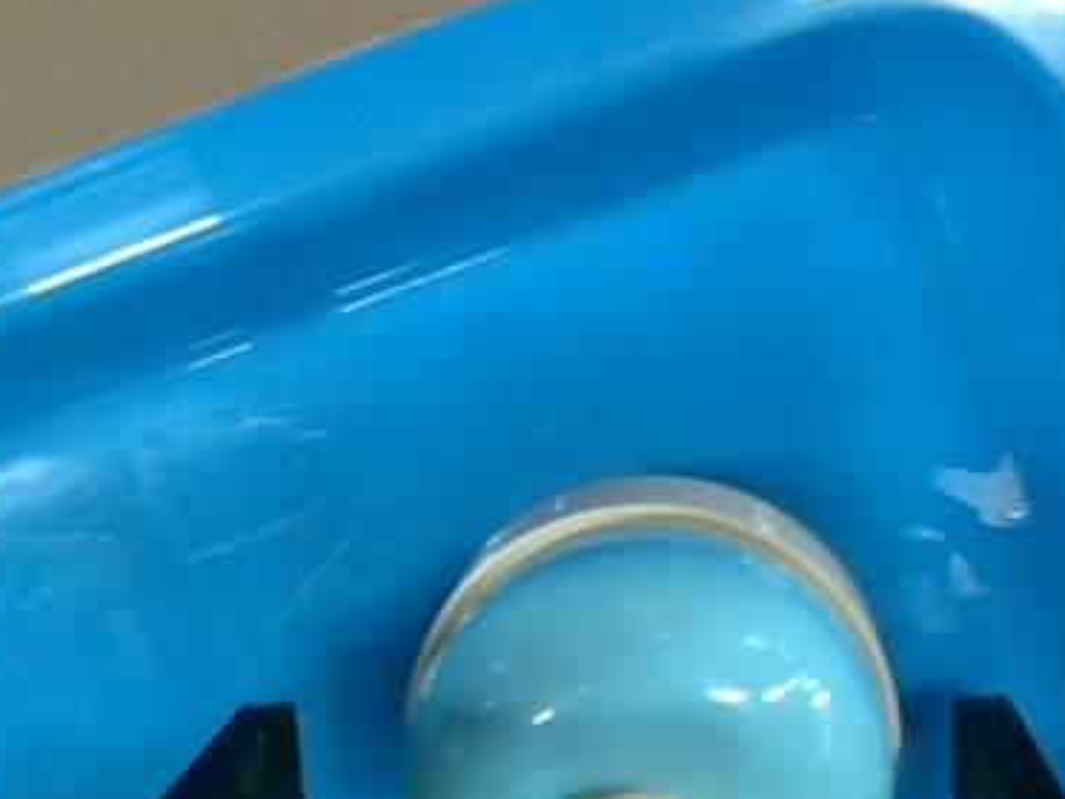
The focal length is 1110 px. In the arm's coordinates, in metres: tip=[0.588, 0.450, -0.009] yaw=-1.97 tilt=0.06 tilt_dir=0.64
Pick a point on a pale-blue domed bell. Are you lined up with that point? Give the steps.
Pale-blue domed bell: pixel (651, 757)
Spot straight below the gripper: (626, 720)
Offset right in the image ≈ 0.008 m
Offset up in the image ≈ 0.016 m, ignoring height (the point only appears below the landing spot because of the viewpoint)
Image right, in the arm's axes = (cos(yaw), sin(yaw)) = (cos(-1.97), sin(-1.97)) = (-0.389, -0.921)
Image up, in the arm's axes = (-sin(yaw), cos(yaw)) = (0.921, -0.389)
Move = offset right × image right + offset up × image up = 0.008 × (-0.389, -0.921) + 0.016 × (0.921, -0.389) = (0.012, -0.014) m
New position = tip + move = (0.588, 0.450) + (0.012, -0.014) = (0.600, 0.436) m
Distance to move = √(0.012² + (-0.014)²) = 0.018 m
Lined up (within 0.02 m)? 0.018 < 0.02, so yes
